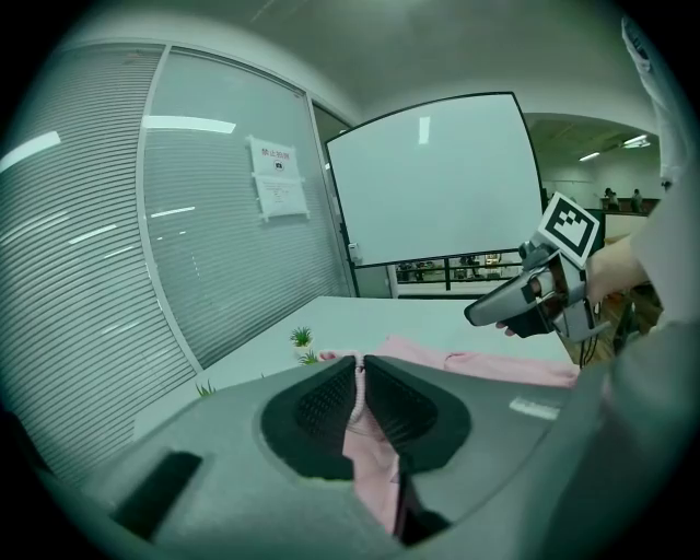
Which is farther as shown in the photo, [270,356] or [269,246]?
[269,246]

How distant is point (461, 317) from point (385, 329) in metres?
0.246

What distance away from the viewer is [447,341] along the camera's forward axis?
15.14 inches

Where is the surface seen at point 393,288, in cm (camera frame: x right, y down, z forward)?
(52.2, 15.6, 217.3)

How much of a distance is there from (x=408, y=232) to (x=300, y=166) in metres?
0.820

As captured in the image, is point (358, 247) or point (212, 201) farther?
point (358, 247)

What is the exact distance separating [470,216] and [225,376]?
1263mm

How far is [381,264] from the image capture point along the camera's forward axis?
1054mm

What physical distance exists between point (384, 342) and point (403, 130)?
1.063 m

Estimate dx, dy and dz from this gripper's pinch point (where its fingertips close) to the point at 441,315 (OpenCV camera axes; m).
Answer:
(0.281, 0.076, 0.393)

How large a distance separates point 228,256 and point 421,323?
809mm

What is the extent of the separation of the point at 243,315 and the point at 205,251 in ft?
1.067

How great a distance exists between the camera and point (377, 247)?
1025mm

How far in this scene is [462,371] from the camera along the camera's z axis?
28.0 centimetres

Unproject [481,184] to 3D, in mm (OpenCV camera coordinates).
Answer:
(661, -480, 663)

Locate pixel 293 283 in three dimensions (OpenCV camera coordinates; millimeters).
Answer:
(-348, 41, 913)

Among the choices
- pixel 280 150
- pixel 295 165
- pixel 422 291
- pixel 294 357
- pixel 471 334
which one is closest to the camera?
pixel 471 334

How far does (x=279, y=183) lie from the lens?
31.92 inches

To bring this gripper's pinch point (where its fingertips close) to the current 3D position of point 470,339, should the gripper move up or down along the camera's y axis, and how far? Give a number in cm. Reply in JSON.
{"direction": "down", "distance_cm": 11.3}

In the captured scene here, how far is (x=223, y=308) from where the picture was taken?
58.6cm

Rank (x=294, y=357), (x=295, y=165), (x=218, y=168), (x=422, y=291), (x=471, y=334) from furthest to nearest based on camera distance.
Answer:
(x=422, y=291), (x=295, y=165), (x=218, y=168), (x=294, y=357), (x=471, y=334)

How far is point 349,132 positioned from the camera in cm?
84.0

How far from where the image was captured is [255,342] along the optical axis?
57.7 centimetres

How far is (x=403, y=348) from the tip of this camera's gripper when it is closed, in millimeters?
345

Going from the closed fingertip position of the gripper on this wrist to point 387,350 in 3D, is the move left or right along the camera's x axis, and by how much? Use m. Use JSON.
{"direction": "right", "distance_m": 0.080}

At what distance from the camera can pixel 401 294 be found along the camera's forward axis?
2.261 metres

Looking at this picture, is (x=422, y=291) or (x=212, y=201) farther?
(x=422, y=291)
